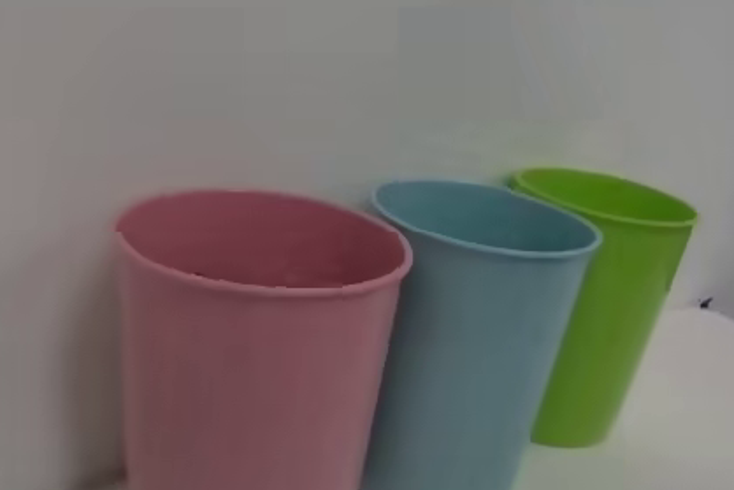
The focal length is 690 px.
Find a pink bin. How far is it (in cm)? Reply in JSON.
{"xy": [253, 397], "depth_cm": 35.0}
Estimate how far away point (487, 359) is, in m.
0.463
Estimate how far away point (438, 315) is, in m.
0.449
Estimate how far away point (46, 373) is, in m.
0.446
